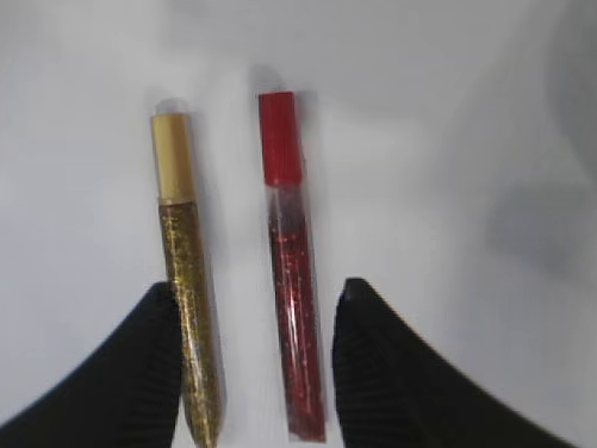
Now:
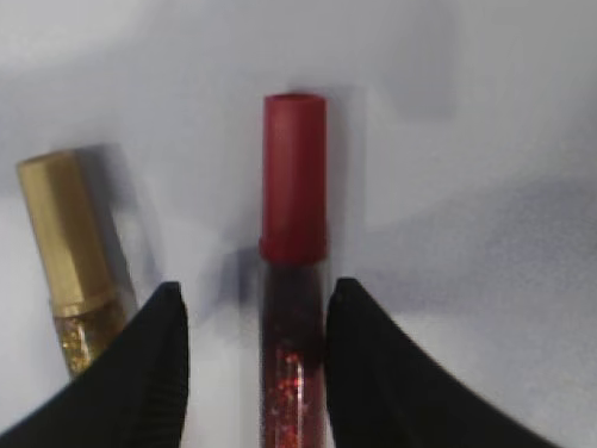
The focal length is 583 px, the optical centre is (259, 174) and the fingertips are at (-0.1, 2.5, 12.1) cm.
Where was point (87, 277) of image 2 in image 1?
[182, 183]
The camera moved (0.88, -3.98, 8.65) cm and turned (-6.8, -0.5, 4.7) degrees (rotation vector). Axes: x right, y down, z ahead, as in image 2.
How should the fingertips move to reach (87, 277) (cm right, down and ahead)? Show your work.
Match in image 1: (182, 183)
Lens distortion: small
With the camera's turn undone = (182, 183) rotated by (6.8, 0.5, -4.7) degrees = (185, 120)
Shift in y = 120 − 277 = -157 px
Pixels from centre = 120 − 174 = -54 px
Depth = (focal length × move down − pixels from centre × move ahead) / shift = (583 × (-3.98) − (-54) × 8.65) / (-157) = (-2320.34 − (-467.1)) / (-157) = -1853.24 / (-157) = 11.8 cm
Right of the camera = (x − centre x) × depth / focal length = (87 − 259) × 11.8 / 583 = -3.5 cm
Down from the camera = (y − centre y) × depth / focal length = (277 − 174) × 11.8 / 583 = 2.1 cm
From the fingertips = (right, down, depth) − fingertips = (-3.5, 2.1, 11.8) − (-0.1, 2.5, 12.1) = (-3.4, -0.4, -0.3) cm
Would closing now pinch that exact spot? maybe
